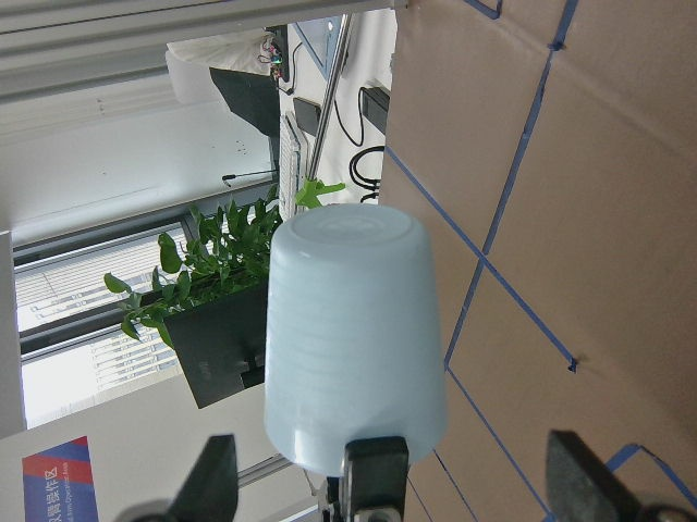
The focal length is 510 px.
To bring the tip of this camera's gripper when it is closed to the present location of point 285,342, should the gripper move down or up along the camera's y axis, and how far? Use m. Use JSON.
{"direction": "up", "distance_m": 0.029}

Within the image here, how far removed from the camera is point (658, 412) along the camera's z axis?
427 mm

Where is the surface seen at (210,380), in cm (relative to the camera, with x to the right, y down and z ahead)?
(-34.7, 29.5, 125.4)

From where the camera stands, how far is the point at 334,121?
1.053 metres

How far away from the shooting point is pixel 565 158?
17.01 inches

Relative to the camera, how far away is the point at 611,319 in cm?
44.3

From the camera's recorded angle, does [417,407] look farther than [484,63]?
No

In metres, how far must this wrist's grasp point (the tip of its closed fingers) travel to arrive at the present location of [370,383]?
0.021

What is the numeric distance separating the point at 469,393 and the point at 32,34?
2.153 ft

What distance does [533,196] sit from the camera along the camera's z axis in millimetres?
485

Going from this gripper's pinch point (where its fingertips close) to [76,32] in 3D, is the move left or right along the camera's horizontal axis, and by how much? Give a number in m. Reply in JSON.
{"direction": "left", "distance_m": 0.243}

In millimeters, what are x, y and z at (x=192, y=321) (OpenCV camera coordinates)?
(-325, 124, 1039)

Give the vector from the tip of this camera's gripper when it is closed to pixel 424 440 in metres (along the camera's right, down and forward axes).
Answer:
(0.015, 0.009, 0.027)

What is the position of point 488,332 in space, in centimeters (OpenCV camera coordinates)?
(17.2, 8.9, 63.2)

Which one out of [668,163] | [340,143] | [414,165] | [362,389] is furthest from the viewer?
[340,143]

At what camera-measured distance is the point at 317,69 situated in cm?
105.7

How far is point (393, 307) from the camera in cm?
16.9

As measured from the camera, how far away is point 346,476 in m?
0.179

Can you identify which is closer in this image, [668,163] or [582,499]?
[582,499]

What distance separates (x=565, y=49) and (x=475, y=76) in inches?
4.58

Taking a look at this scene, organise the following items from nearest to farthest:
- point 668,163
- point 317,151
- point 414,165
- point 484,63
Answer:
point 668,163
point 484,63
point 414,165
point 317,151

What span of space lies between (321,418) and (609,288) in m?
0.347

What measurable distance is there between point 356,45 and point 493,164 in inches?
17.99

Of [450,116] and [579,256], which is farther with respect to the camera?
[450,116]

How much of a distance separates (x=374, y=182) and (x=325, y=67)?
0.829 ft

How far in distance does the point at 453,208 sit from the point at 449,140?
3.27 inches

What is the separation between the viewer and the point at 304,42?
1.009 meters
